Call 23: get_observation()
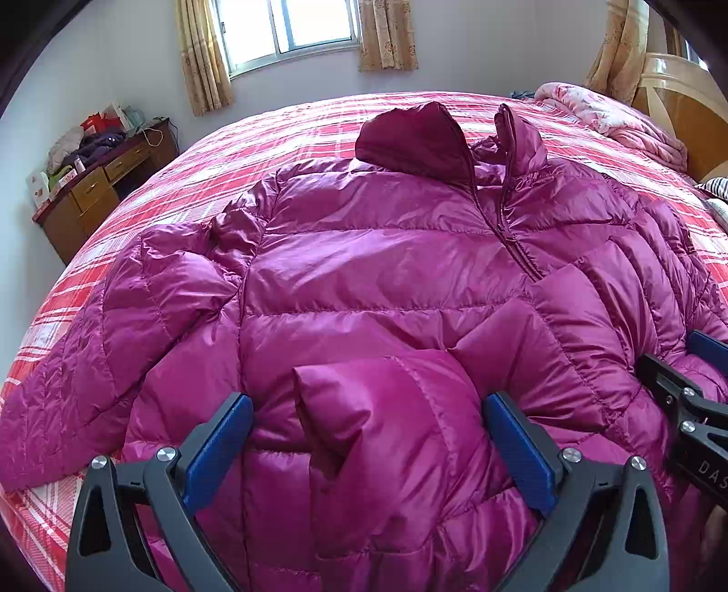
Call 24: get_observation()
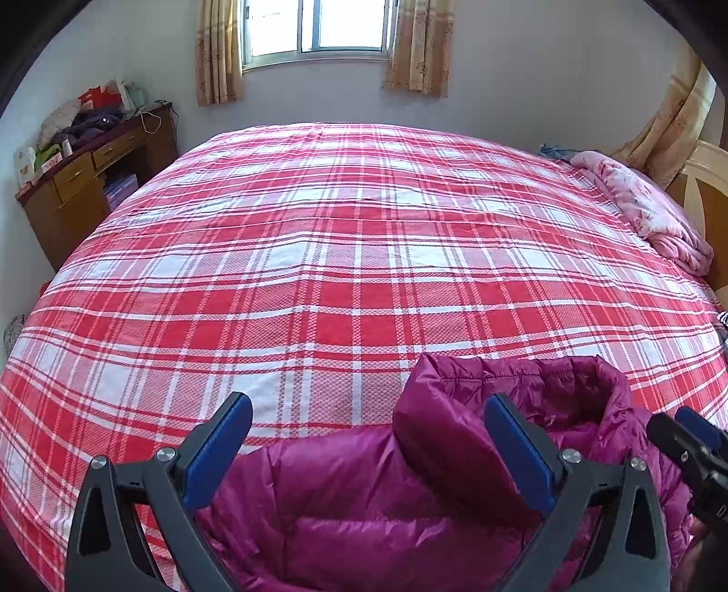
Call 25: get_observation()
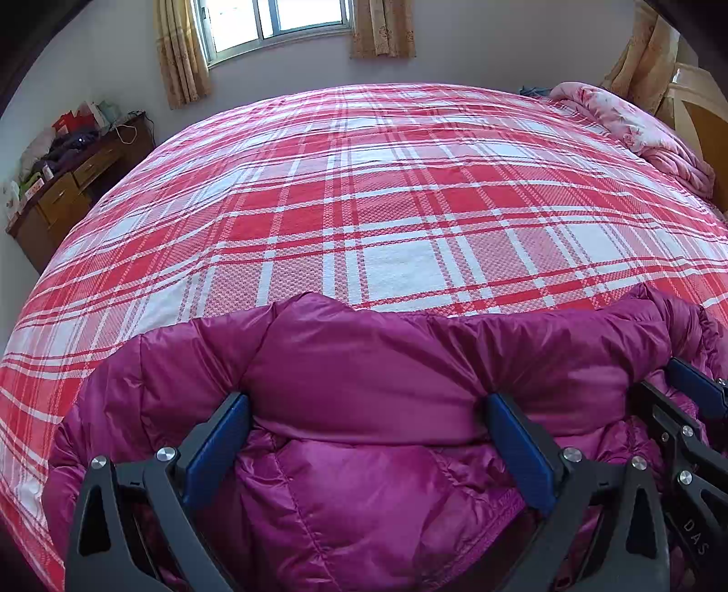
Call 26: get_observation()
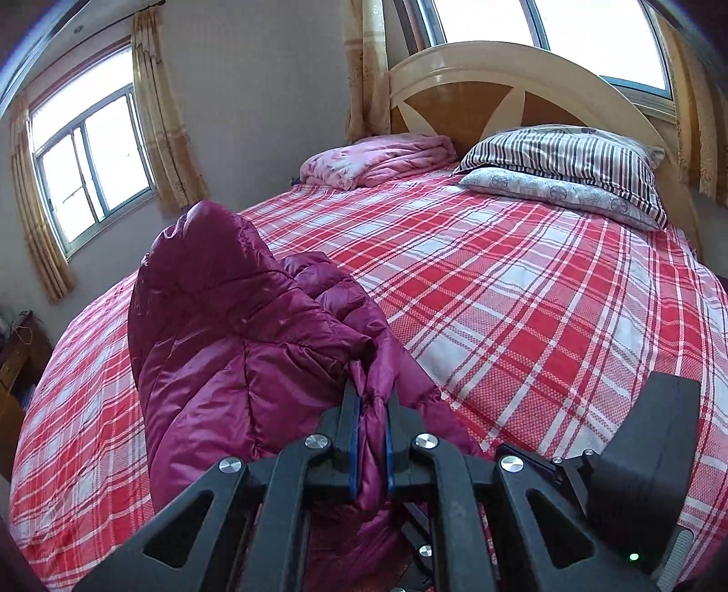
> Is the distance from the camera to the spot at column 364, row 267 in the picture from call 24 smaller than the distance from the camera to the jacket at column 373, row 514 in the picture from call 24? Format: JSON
{"estimate": false}
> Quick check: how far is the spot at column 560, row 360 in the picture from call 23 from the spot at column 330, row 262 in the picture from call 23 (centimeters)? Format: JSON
{"estimate_cm": 11.2}
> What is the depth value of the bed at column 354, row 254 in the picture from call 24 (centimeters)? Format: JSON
{"estimate_cm": 30.1}
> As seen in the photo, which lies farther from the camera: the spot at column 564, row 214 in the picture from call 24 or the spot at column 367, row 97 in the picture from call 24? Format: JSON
{"estimate": "spot at column 367, row 97 in the picture from call 24"}
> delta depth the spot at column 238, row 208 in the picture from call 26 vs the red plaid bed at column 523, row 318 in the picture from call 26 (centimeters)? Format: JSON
{"estimate_cm": 153.4}
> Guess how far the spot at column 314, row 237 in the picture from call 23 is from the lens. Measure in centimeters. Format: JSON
{"estimate_cm": 15.1}
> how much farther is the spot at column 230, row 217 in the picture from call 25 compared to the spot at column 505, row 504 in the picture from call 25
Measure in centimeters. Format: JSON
{"estimate_cm": 12.7}
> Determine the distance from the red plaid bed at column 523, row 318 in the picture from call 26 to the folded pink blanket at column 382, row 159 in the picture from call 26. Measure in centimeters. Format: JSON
{"estimate_cm": 81.1}
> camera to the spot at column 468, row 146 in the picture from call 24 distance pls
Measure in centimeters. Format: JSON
{"estimate_cm": 69.8}
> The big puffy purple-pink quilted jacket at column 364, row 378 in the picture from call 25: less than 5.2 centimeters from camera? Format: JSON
{"estimate": false}
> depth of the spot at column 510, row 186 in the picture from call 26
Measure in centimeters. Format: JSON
{"estimate_cm": 54.0}
